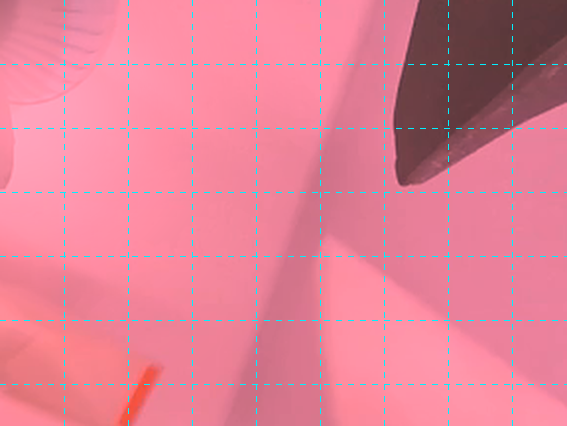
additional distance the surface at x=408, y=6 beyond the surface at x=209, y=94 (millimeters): 182
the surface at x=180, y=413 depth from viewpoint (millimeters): 694
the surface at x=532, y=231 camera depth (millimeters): 680
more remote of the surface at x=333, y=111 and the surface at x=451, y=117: surface at x=333, y=111
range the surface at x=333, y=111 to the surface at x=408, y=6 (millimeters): 141
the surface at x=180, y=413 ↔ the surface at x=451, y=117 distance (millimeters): 620
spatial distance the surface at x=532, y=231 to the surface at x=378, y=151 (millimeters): 181
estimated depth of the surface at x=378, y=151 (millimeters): 796
